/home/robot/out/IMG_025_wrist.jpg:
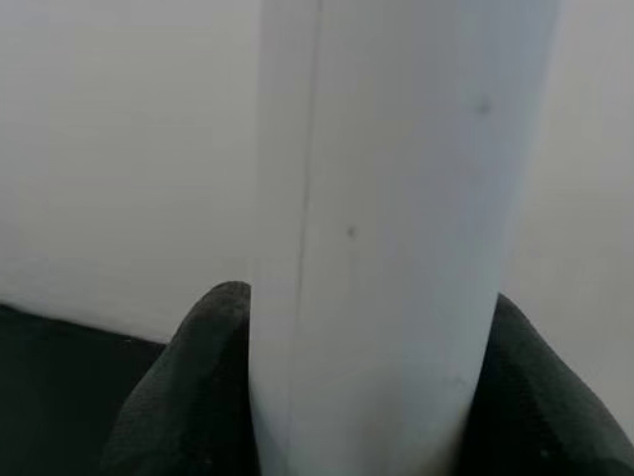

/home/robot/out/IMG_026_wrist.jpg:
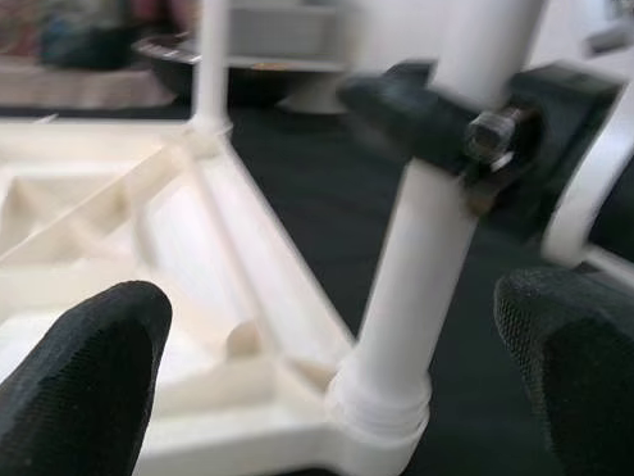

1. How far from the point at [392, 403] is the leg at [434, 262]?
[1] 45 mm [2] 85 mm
2
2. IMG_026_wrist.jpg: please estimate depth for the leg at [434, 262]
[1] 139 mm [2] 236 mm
2
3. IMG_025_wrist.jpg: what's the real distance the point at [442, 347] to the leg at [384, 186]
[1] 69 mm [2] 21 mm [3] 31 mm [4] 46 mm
2
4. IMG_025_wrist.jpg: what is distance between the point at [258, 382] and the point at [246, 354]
5 mm
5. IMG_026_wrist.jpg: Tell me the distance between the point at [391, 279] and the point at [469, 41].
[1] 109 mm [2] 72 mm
1
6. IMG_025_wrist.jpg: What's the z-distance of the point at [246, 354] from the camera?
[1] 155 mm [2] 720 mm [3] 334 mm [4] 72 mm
4
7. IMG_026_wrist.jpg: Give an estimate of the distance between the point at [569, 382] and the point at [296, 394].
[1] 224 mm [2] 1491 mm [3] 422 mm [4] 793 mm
1
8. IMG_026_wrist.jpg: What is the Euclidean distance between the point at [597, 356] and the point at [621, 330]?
5 mm
